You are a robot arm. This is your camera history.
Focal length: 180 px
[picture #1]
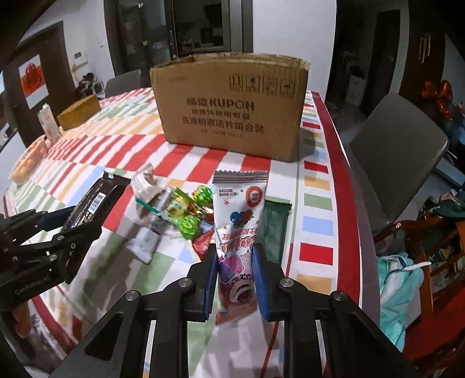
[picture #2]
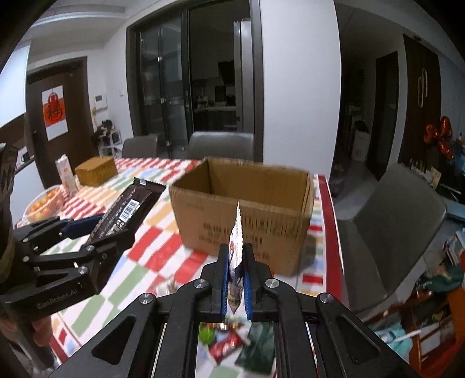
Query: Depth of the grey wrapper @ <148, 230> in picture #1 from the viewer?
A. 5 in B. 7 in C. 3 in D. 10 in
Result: B
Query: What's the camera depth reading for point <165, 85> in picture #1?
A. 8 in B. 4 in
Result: A
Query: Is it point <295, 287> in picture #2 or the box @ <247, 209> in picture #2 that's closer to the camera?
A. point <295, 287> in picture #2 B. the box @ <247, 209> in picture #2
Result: B
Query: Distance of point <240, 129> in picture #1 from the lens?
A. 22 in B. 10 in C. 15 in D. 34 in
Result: B
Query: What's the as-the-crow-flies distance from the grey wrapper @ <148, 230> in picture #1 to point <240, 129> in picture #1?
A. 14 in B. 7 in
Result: B
